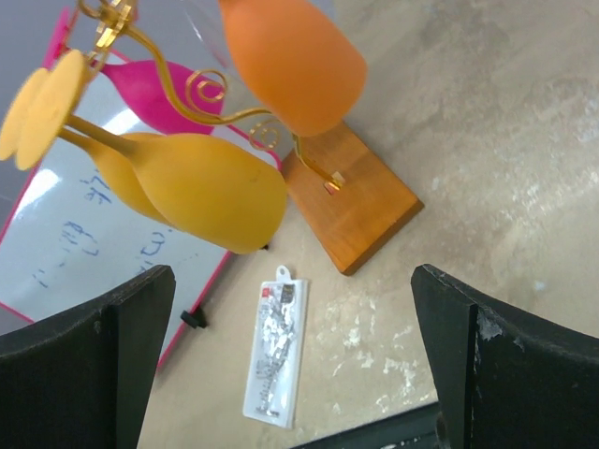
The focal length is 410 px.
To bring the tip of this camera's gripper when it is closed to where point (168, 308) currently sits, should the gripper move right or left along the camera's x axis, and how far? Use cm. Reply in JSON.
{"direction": "left", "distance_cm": 4.4}

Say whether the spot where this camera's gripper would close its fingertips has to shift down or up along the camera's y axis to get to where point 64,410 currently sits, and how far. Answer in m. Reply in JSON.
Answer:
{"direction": "down", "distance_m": 0.019}

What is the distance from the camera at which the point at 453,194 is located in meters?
0.43

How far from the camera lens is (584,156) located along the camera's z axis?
1.188ft

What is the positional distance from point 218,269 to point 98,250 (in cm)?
17.8

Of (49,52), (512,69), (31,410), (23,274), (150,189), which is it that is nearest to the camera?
(31,410)

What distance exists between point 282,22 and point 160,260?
0.42m

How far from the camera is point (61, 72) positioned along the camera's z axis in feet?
0.77

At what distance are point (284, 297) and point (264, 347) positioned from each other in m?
0.07

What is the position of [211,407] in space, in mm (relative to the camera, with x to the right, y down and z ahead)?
(-122, 254, 557)

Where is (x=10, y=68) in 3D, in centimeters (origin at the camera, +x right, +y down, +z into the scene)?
(-54.2, -29.2, 75.4)

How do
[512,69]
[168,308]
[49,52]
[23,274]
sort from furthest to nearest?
[23,274] > [512,69] > [49,52] > [168,308]

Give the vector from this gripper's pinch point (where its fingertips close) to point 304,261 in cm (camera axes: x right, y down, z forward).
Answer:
(0.9, 3.1, 38.5)

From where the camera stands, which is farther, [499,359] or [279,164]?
[279,164]

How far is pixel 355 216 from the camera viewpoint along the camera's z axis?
0.48m

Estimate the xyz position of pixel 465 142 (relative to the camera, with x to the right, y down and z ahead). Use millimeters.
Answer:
(180, -88, 441)

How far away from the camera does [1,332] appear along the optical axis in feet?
2.76

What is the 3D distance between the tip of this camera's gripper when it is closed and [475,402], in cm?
7.3

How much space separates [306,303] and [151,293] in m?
0.40

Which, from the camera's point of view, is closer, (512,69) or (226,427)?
(512,69)

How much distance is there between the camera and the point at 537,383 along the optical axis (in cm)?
7.4

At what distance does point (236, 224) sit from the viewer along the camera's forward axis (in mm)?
301

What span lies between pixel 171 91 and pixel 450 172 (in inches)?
11.63

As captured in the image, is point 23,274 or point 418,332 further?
point 23,274

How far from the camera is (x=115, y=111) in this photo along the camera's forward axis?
55.4 cm

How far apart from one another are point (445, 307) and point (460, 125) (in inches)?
15.11

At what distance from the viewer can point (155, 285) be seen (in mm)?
130
